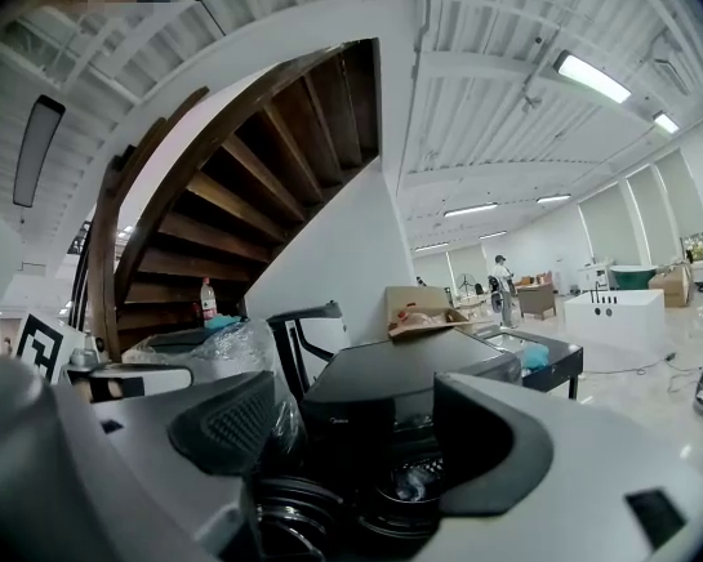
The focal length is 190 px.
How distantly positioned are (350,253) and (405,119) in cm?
125.4

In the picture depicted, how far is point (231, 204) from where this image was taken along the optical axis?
106.2 cm

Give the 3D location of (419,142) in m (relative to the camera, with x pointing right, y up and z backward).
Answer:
(0.751, 1.519, -1.805)

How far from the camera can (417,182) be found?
7.899 ft

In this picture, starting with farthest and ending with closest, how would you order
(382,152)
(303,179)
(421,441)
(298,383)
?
(382,152) > (303,179) > (298,383) > (421,441)

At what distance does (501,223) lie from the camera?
391.4cm

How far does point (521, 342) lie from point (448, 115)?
2072 millimetres

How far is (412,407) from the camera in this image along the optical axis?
1.283 ft

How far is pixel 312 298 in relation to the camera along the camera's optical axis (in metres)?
1.859

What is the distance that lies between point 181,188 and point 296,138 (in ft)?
2.650

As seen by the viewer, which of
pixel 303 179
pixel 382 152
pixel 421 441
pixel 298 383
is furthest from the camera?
pixel 382 152

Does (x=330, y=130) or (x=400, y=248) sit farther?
(x=400, y=248)

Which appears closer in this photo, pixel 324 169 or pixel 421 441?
pixel 421 441

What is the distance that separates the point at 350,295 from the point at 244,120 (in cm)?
154.0

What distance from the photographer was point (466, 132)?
165.3 centimetres

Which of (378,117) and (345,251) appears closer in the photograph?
(378,117)

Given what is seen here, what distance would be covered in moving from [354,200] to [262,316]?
151.8 cm

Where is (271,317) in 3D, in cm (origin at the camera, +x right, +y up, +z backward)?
(-61.4, -28.3, -141.2)

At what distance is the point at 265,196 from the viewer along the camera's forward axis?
1.240 m

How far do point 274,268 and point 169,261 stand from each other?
997 mm

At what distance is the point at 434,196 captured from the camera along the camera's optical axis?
10.126 feet

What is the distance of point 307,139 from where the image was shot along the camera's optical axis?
1.158 meters

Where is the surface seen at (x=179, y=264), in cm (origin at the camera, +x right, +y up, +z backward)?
(-114.4, 10.9, -104.2)
